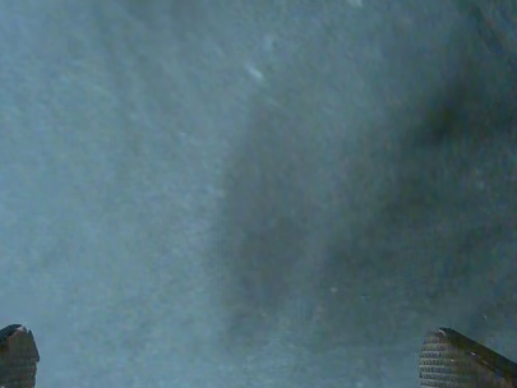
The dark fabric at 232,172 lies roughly 0.089 metres from the fingertips.
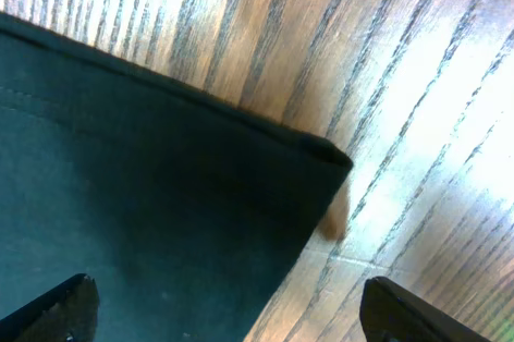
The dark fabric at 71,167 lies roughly 0.059 metres from the fingertips.
